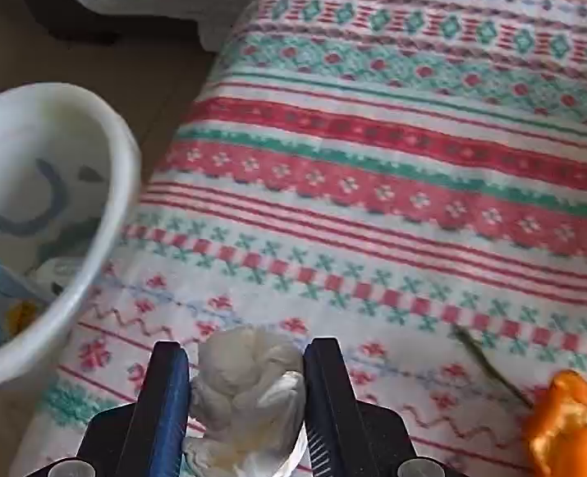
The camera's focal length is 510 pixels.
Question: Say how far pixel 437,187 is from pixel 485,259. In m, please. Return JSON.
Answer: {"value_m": 0.036}

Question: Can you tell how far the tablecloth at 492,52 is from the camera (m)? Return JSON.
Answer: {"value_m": 0.249}

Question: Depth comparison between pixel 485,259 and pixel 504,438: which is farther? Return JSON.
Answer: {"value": "pixel 485,259"}

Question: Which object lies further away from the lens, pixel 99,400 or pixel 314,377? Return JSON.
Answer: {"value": "pixel 99,400"}

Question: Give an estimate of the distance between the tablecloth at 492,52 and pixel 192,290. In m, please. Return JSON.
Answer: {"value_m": 0.168}

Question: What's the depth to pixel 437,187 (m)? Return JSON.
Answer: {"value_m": 0.227}

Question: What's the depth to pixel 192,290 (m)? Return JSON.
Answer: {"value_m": 0.229}

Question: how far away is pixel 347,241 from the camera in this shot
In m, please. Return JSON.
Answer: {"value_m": 0.225}

